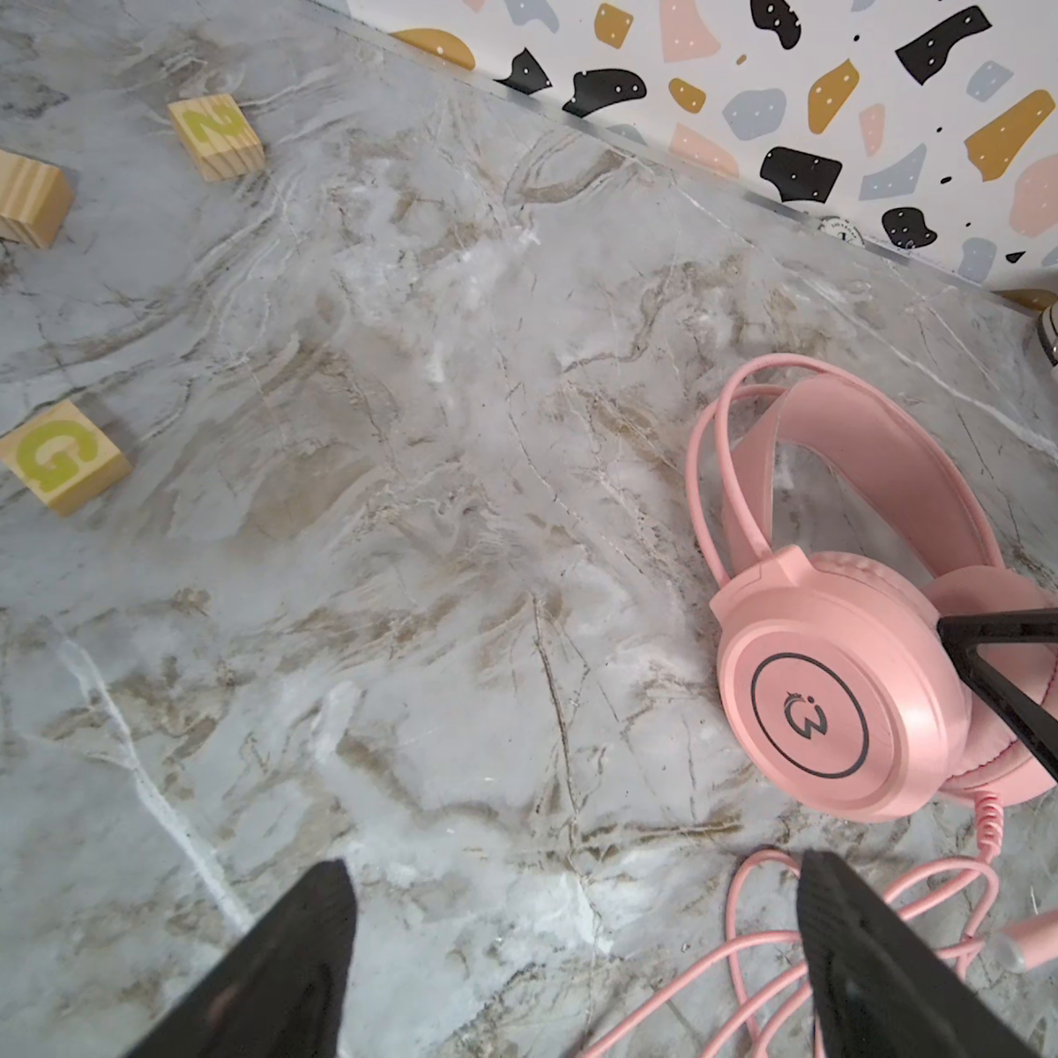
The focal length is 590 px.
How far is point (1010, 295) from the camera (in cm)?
50.1
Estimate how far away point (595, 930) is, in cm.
24.6
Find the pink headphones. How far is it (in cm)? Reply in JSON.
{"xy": [859, 721], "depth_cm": 22.9}
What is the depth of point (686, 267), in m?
0.37
